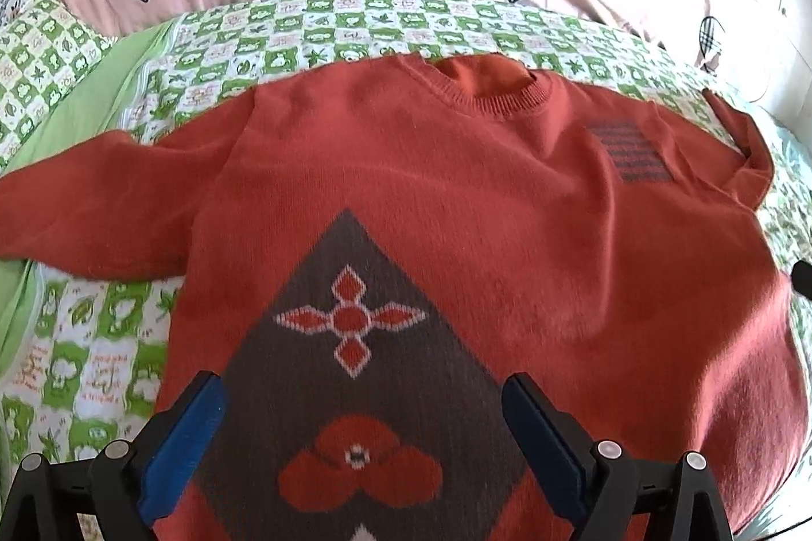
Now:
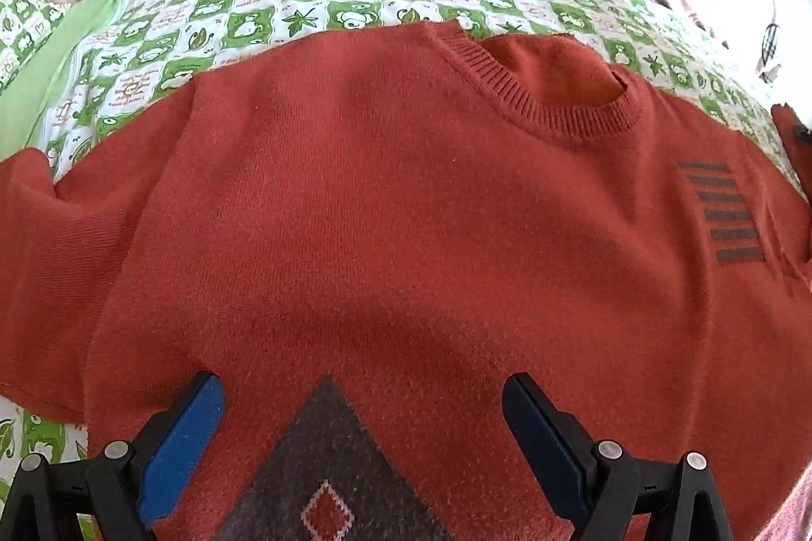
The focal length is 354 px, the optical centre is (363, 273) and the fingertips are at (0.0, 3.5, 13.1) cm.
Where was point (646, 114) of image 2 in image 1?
[557, 97]
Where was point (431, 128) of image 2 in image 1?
[401, 113]
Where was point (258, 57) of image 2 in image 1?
[290, 79]
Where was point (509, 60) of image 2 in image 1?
[451, 72]
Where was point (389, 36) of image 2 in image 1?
[374, 64]
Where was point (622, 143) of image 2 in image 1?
[533, 114]
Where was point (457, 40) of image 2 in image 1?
[417, 63]
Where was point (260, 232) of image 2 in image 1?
[302, 175]
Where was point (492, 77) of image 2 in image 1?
[439, 83]
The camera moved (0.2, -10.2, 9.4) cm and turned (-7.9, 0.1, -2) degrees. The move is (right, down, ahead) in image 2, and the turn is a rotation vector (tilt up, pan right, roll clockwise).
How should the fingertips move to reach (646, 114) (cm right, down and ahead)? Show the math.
In image 1: (557, 97)
Lens distortion: significant, but it mostly cancels in the depth
Corrected for the turn = (557, 97) rotated by (7.9, -0.1, 2) degrees = (580, 39)
Shift in y = 39 - 114 = -75 px
Pixels from centre = 39 - 273 = -234 px
Depth = (focal length * move down - pixels from centre * move ahead) / shift = (354 * (-10.2) - (-234) * 9.4) / (-75) = (-3610.8 - (-2199.6)) / (-75) = -1411.2 / (-75) = 18.8 cm
Right of the camera: about 22.0 cm
Down from the camera: about -12.3 cm
From the fingertips = (right, down, depth) - fingertips = (22.0, -12.3, 18.8) - (0.0, 3.5, 13.1) = (22.0, -15.8, 5.7) cm
Is that point where the fingertips would close? no
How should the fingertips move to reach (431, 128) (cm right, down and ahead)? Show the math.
In image 1: (401, 113)
Lens distortion: too large to triangulate
Depth: about 17.1 cm
Right of the camera: about 3.5 cm
Down from the camera: about -7.5 cm
From the fingertips = (right, down, depth) - fingertips = (3.5, -7.5, 17.1) - (0.0, 3.5, 13.1) = (3.5, -11.0, 4.0) cm
Is that point where the fingertips would close? no
